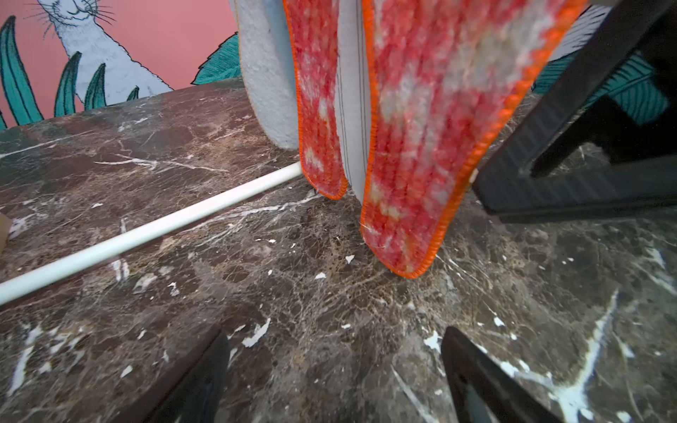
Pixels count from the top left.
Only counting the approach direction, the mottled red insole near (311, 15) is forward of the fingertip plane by 108 millimeters.
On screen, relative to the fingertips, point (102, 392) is lower.
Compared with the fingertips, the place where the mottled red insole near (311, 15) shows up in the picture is higher.
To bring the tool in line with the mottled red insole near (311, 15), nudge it left.
